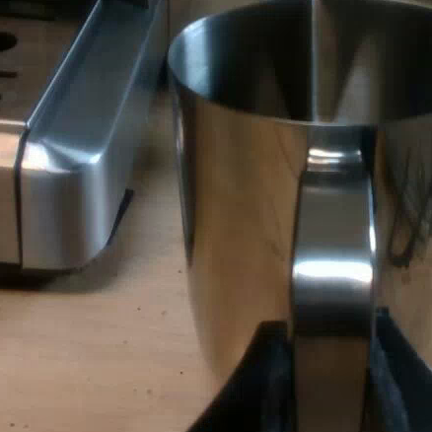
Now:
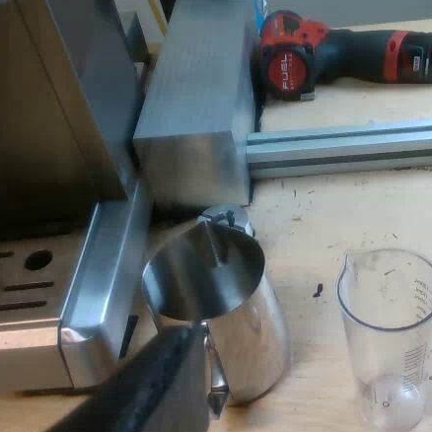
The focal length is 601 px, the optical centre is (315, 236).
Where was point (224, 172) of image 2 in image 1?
hidden
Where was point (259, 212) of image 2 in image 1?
hidden
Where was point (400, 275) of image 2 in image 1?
out of view
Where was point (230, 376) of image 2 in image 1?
hidden
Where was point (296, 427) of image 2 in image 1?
hidden
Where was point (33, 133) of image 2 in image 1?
out of view
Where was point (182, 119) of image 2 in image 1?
out of view
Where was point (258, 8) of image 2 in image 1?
out of view
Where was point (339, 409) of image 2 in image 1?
out of view
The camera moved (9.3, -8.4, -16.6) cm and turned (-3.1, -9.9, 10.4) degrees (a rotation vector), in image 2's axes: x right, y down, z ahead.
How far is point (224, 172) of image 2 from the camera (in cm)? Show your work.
Match in image 1: hidden, so can't triangulate
Depth by eye ≈ 49.0 cm
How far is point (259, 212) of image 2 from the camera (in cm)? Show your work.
Match in image 1: hidden, so can't triangulate
Depth by eye ≈ 51.5 cm
